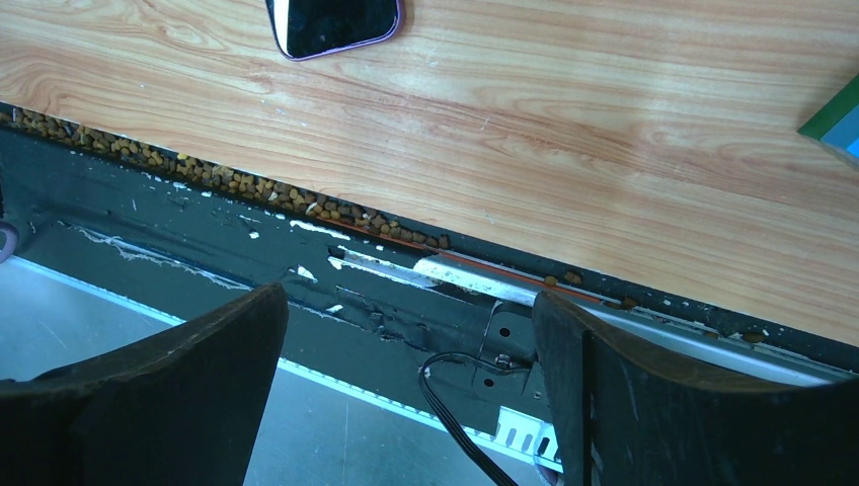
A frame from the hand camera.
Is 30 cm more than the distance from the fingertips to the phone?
Yes
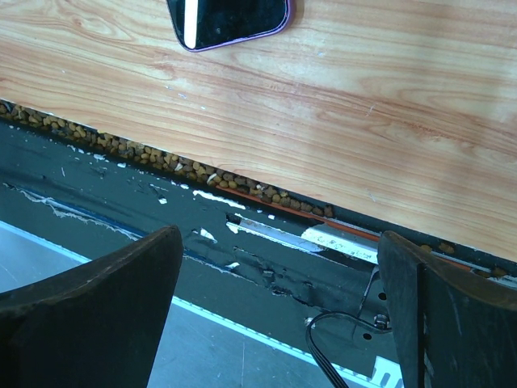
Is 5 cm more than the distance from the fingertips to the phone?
No
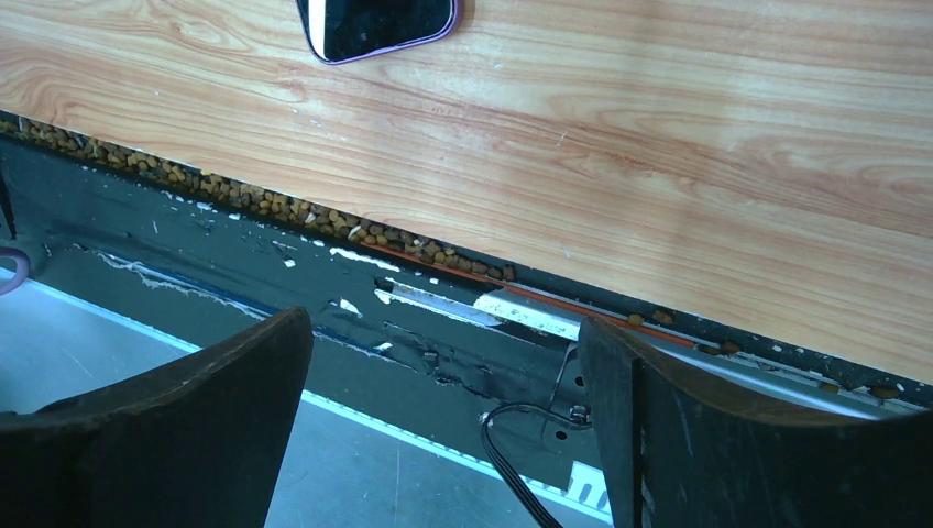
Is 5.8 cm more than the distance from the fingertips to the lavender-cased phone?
No
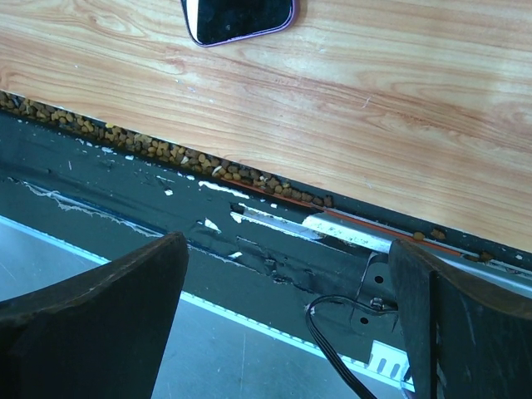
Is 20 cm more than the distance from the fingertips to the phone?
Yes
